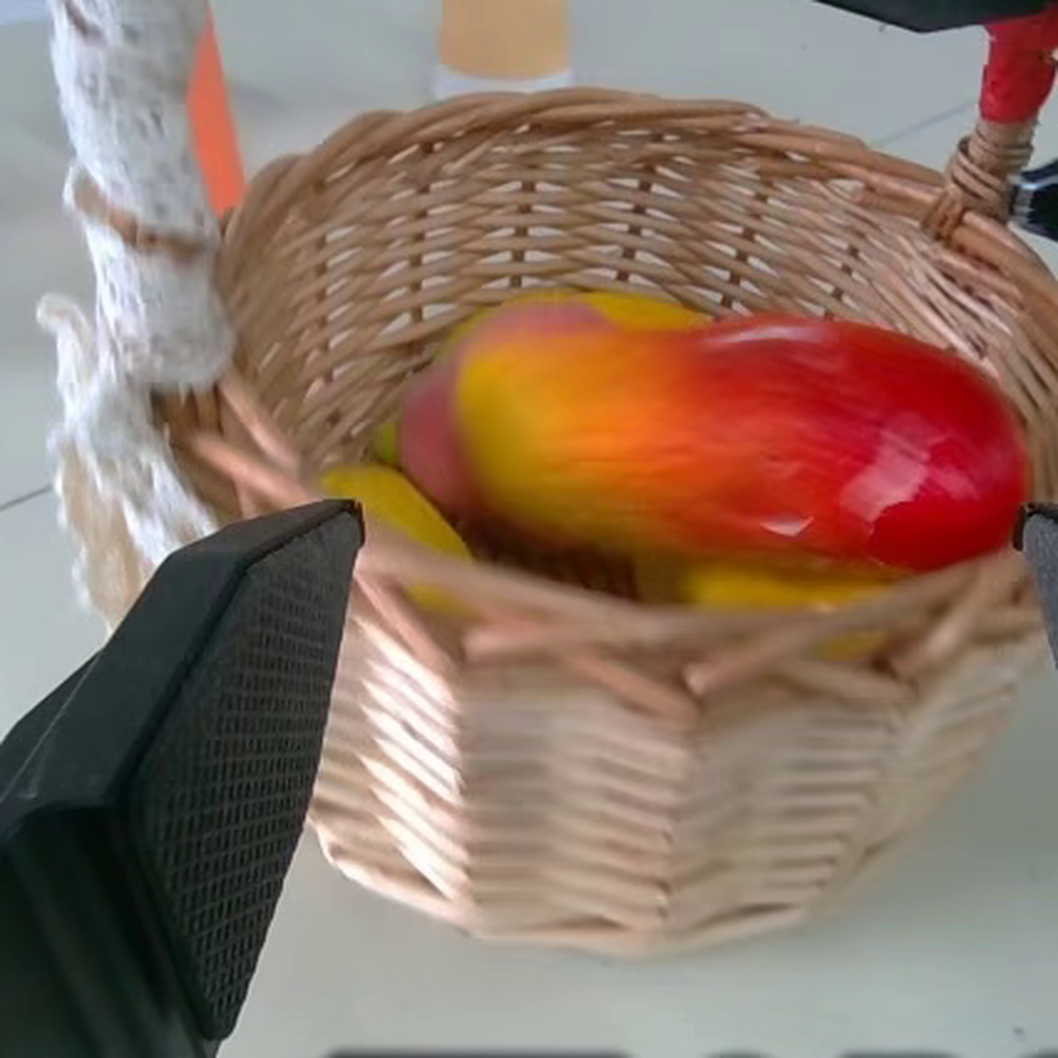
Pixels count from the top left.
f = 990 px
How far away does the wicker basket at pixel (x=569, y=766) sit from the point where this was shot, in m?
~0.143 m
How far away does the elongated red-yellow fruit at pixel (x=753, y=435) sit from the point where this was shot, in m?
~0.177 m
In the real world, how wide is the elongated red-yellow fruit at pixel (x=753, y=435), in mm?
~45 mm
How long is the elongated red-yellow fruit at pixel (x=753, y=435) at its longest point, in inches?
~5.2 in
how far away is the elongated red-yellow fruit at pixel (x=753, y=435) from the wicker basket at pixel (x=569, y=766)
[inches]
~2.7 in
